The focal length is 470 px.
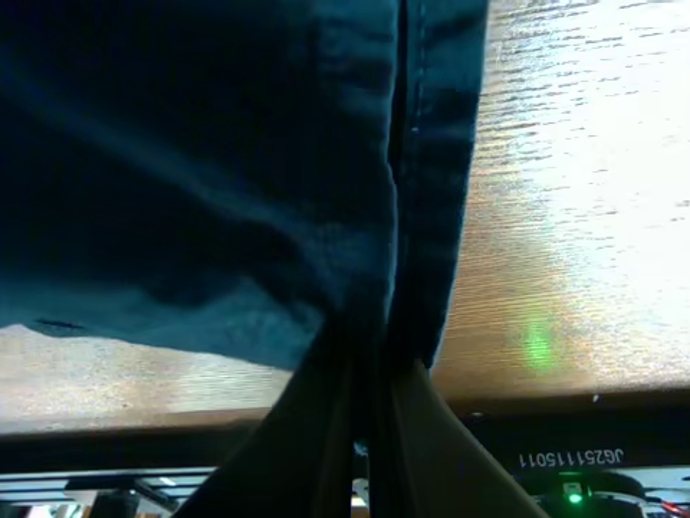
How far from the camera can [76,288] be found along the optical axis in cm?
15.7

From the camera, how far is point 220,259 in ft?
0.48

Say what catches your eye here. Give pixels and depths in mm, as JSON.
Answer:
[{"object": "shorts", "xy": [163, 158], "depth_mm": 122}]

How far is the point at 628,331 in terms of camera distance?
0.17m

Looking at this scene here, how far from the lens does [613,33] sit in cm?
9.5

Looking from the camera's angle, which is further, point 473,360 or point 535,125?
point 473,360

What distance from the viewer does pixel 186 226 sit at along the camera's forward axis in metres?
0.14

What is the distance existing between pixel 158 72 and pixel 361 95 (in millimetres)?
45

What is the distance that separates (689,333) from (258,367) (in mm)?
172

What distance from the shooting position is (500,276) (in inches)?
6.01

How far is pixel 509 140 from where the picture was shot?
0.376 feet

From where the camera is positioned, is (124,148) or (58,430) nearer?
(124,148)

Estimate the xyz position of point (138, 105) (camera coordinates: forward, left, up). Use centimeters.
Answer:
(11.0, 4.8, 3.6)

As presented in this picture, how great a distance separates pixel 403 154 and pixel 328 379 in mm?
61

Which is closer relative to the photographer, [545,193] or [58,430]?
[545,193]

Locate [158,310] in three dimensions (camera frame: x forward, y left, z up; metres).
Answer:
(0.163, 0.064, -0.018)

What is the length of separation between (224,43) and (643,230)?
125 mm

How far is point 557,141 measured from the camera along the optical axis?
0.11 meters
